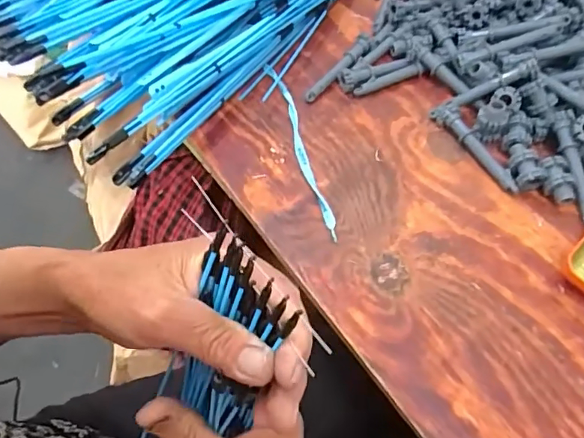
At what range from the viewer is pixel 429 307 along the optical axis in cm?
36.3

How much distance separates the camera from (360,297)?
36.9cm

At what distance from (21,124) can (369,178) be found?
130.3cm

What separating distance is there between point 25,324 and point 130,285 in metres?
0.11

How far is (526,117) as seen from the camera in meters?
0.44

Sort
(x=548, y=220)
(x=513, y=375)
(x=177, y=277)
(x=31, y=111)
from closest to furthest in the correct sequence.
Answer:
(x=177, y=277), (x=513, y=375), (x=548, y=220), (x=31, y=111)

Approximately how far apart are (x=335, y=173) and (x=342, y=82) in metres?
0.11

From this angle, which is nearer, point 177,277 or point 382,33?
point 177,277

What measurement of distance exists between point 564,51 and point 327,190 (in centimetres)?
25.4

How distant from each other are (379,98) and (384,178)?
9.6 cm

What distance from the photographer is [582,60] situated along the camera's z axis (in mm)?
463

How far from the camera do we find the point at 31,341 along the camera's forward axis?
1151 mm

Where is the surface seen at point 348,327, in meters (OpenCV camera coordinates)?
(0.041, 0.077, 0.355)

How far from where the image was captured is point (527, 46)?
45.5cm

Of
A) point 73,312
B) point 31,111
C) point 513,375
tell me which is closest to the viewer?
point 73,312

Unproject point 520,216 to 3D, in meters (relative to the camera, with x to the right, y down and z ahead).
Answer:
(0.186, -0.002, 0.406)

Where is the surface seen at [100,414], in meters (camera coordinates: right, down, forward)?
(-0.188, 0.191, 0.488)

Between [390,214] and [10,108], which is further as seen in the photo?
[10,108]

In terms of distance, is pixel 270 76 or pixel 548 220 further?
pixel 270 76

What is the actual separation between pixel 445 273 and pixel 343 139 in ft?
0.50

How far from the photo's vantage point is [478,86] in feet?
1.49

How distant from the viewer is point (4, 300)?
0.963ft

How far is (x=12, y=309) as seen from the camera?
295mm
